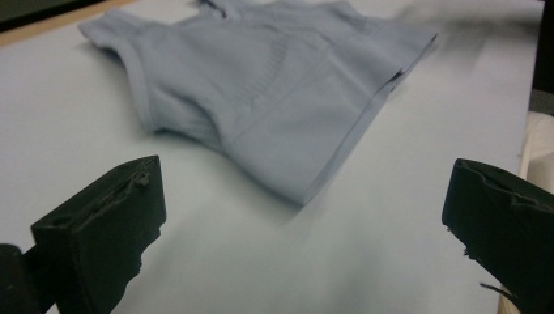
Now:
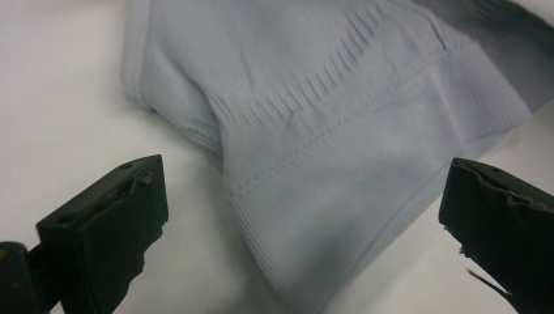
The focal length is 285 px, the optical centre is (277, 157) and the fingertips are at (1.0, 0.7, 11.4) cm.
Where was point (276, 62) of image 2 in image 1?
[232, 77]
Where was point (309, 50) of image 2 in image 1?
[250, 65]
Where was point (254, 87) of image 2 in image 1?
[223, 92]
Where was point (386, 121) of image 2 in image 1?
[313, 90]
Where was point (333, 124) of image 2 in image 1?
[281, 99]
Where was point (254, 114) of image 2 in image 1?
[229, 104]
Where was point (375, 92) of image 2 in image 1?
[300, 76]
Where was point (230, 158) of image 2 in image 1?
[222, 129]
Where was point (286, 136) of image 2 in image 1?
[253, 111]
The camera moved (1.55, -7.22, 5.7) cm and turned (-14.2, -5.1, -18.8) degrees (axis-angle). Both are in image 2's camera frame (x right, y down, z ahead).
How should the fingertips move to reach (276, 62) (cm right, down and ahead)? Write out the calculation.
In image 1: (232, 77)
Lens distortion: small
Corrected for the turn = (232, 77) rotated by (14.2, 5.1, 18.8) degrees = (297, -12)
Shift in y = -12 − 62 = -74 px
Pixels from centre = -12 − 157 = -169 px
Depth = (focal length × move down − pixels from centre × move ahead) / shift = (285 × (-7.22) − (-169) × 5.7) / (-74) = (-2057.7 − (-963.3)) / (-74) = -1094.4 / (-74) = 14.8 cm
Right of the camera = (x − centre x) × depth / focal length = (276 − 277) × 14.8 / 285 = -0.1 cm
Down from the camera = (y − centre y) × depth / focal length = (62 − 157) × 14.8 / 285 = -4.9 cm
From the fingertips = (right, down, depth) − fingertips = (-0.1, -4.9, 14.8) − (1.0, 0.7, 11.4) = (-1.1, -5.6, 3.4) cm
Between the fingers? no
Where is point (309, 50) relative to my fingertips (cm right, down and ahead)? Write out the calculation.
In image 1: (250, 65)
Lens distortion: small
Corrected for the turn = (250, 65) rotated by (14.2, 5.1, 18.8) degrees = (321, -21)
Shift in y = -21 − 50 = -71 px
Pixels from centre = -21 − 157 = -178 px
Depth = (focal length × move down − pixels from centre × move ahead) / shift = (285 × (-7.22) − (-178) × 5.7) / (-71) = (-2057.7 − (-1014.6)) / (-71) = -1043.1 / (-71) = 14.7 cm
Right of the camera = (x − centre x) × depth / focal length = (309 − 277) × 14.7 / 285 = 1.7 cm
Down from the camera = (y − centre y) × depth / focal length = (50 − 157) × 14.7 / 285 = -5.5 cm
From the fingertips = (right, down, depth) − fingertips = (1.7, -5.5, 14.7) − (1.0, 0.7, 11.4) = (0.7, -6.2, 3.3) cm
Between the fingers? no
